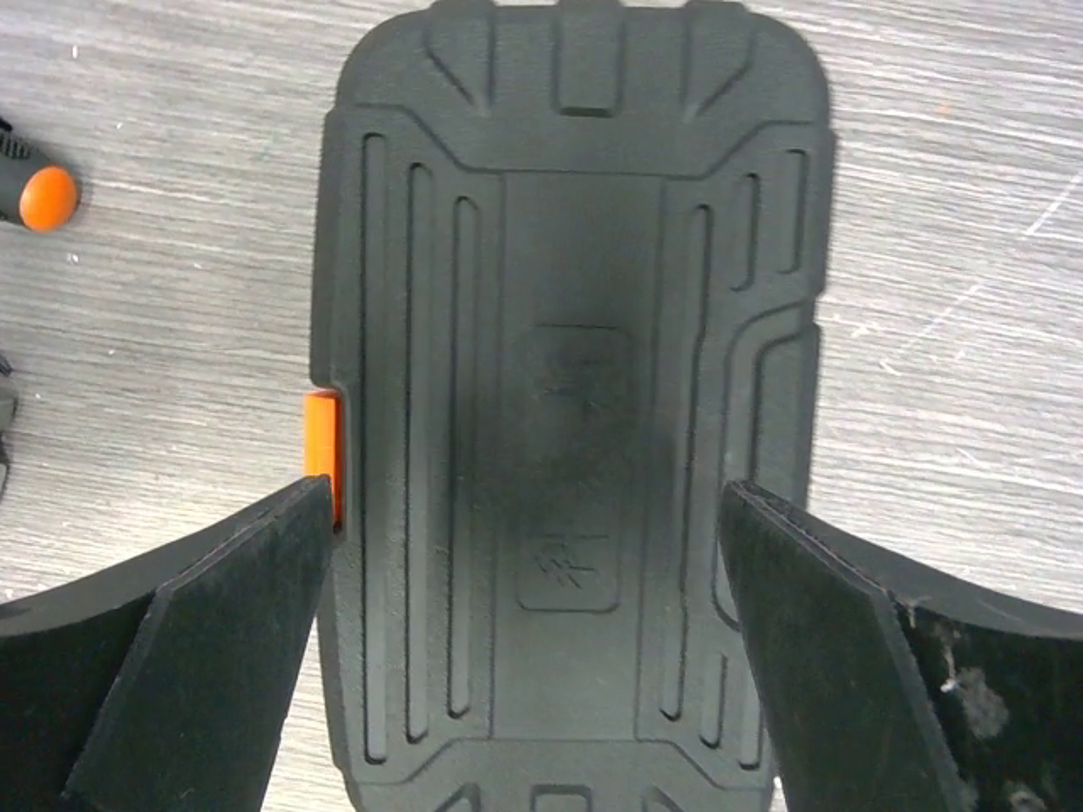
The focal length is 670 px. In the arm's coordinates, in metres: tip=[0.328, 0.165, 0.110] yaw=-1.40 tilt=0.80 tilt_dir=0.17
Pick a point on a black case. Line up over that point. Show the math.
Black case: pixel (572, 219)
Going straight down, the gripper lands at: (524, 471)
Offset right in the picture ≈ 0.013 m
Offset up in the picture ≈ 0.067 m
Picture right, in the arm's axes = (cos(yaw), sin(yaw)) = (cos(-1.40), sin(-1.40)) = (0.170, -0.985)
Picture up, in the arm's axes = (-sin(yaw), cos(yaw)) = (0.985, 0.170)
Move = offset right × picture right + offset up × picture up = 0.013 × (0.170, -0.985) + 0.067 × (0.985, 0.170) = (0.068, -0.001) m
Goal = tip + move = (0.328, 0.165) + (0.068, -0.001) = (0.396, 0.164) m
Distance to move = √(0.068² + (-0.001)²) = 0.068 m
Lined up before the move (within 0.02 m)? 0.068 ≥ 0.02, so no
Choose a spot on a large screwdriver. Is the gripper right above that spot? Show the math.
Large screwdriver: pixel (39, 190)
Going straight down, the gripper lands at: (524, 471)
Offset right in the picture ≈ -0.159 m
Offset up in the picture ≈ 0.086 m
Picture right, in the arm's axes = (cos(yaw), sin(yaw)) = (cos(-1.40), sin(-1.40)) = (0.170, -0.985)
Picture up, in the arm's axes = (-sin(yaw), cos(yaw)) = (0.985, 0.170)
Move = offset right × picture right + offset up × picture up = -0.159 × (0.170, -0.985) + 0.086 × (0.985, 0.170) = (0.058, 0.171) m
Goal = tip + move = (0.328, 0.165) + (0.058, 0.171) = (0.386, 0.336) m
Distance to move = √(0.058² + 0.171²) = 0.181 m
Lined up (within 0.02 m)? 0.181 ≥ 0.02, so no
